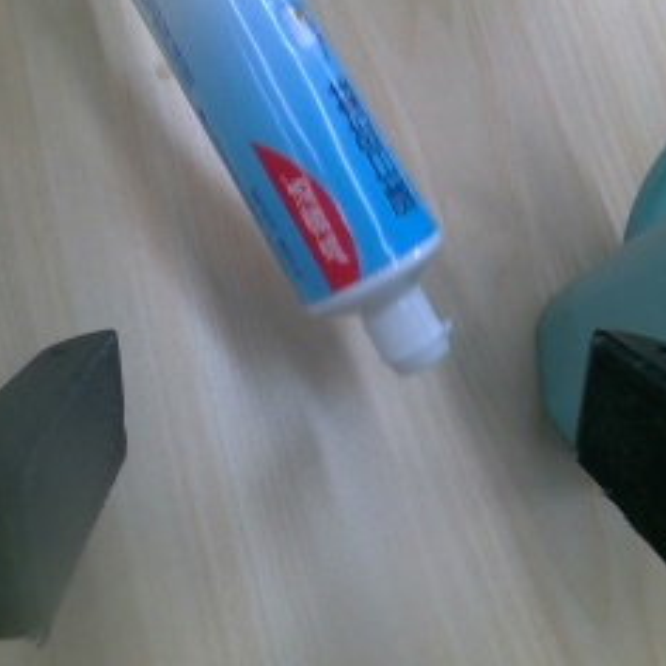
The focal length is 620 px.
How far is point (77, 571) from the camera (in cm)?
16.0
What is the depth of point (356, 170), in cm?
13.2
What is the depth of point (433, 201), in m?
0.209
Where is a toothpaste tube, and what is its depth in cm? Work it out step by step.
Pixel: (348, 227)
Endpoints: (246, 197), (372, 122)
Span in the image = sqrt((372 - 246)**2 + (197 - 122)**2) = 147 px
Physical span ~ 3.2 cm
Distance = focal length * physical span / span in the image = 620 * 3.2 / 147 = 13.5 cm
